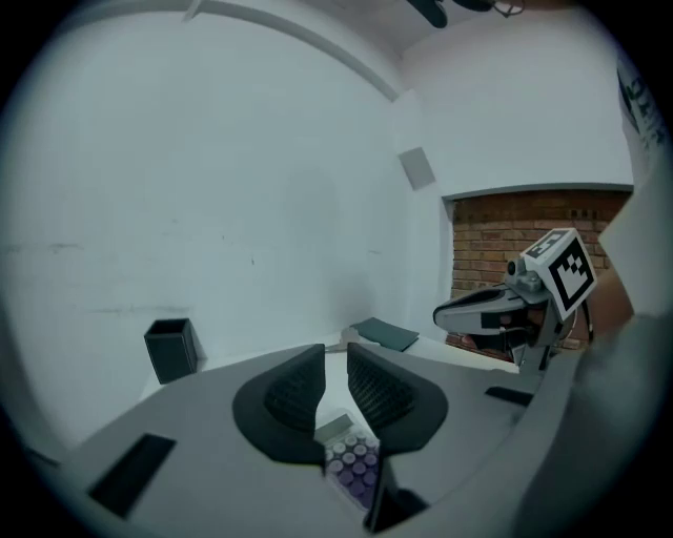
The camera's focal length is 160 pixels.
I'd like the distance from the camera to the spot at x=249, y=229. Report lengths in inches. 15.1 inches
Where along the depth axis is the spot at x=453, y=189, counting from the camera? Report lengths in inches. 29.0 inches
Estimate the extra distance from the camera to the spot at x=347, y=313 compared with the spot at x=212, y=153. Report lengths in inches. 12.0 inches
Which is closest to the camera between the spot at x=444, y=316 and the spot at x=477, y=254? the spot at x=444, y=316
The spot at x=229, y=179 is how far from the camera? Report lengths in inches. 13.3 inches
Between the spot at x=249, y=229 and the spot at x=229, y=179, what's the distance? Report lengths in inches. 5.8 inches
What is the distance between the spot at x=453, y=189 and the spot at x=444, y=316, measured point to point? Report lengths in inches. 37.1 inches
